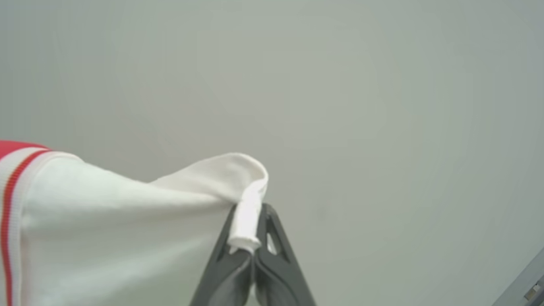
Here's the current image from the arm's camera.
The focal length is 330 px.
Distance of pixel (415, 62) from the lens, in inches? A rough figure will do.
Close to 17 inches.
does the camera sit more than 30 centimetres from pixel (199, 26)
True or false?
true
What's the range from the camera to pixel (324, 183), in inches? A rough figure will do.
Close to 18 inches.
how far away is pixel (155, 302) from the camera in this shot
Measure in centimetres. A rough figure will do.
Pixel (155, 302) sits about 13 centimetres away.
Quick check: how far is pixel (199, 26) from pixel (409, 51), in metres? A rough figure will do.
approx 0.28 metres
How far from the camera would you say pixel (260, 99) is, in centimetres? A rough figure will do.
The camera is 46 centimetres from pixel (260, 99).
